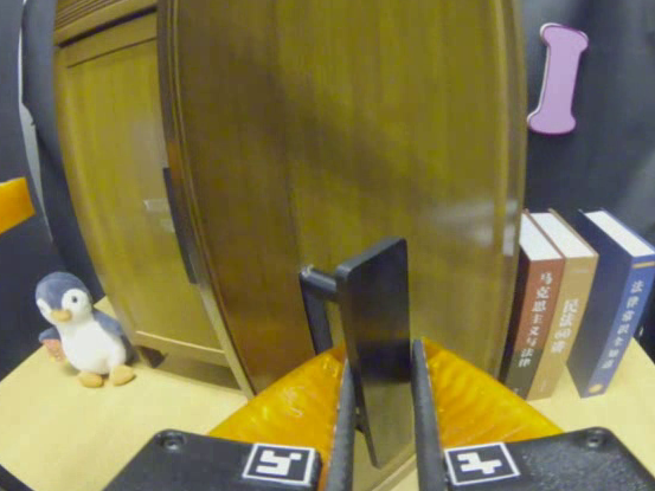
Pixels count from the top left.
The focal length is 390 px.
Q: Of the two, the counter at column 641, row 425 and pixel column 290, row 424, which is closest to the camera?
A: Pixel column 290, row 424.
